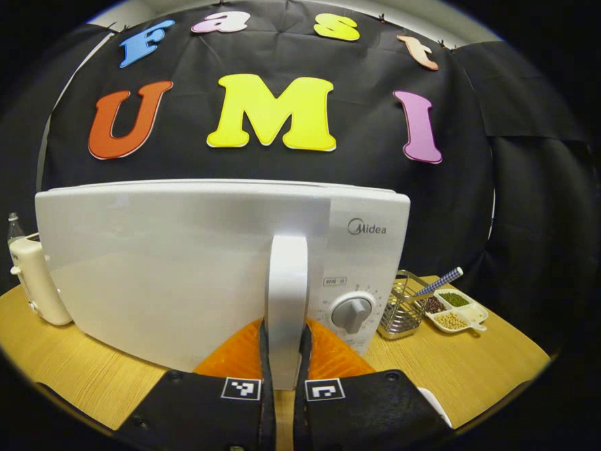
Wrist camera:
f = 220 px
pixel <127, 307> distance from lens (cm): 14.0
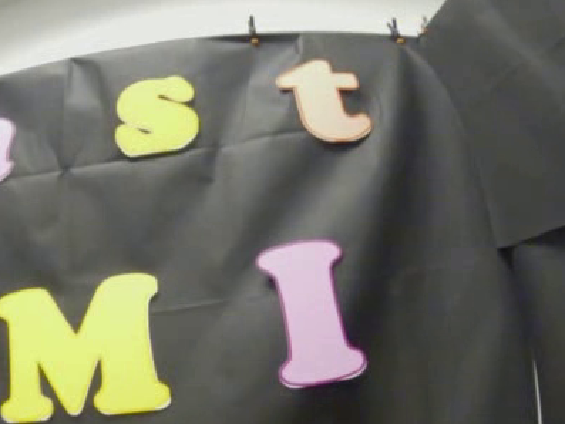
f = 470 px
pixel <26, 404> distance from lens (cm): 72.7
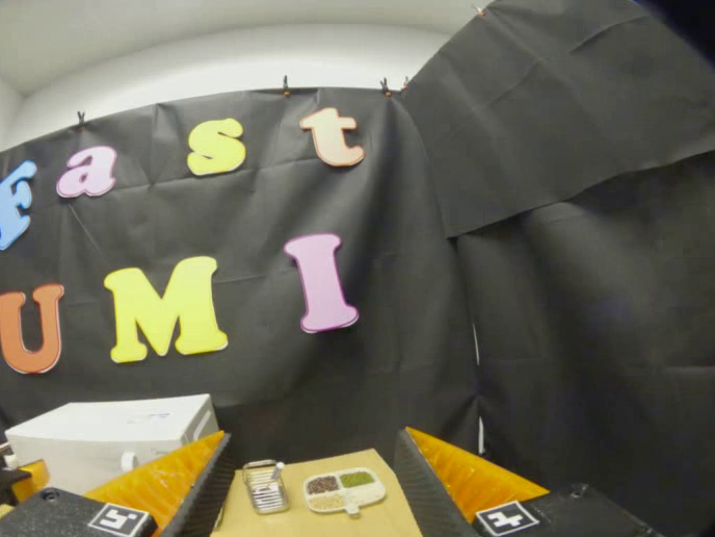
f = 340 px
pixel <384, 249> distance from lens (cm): 105.3
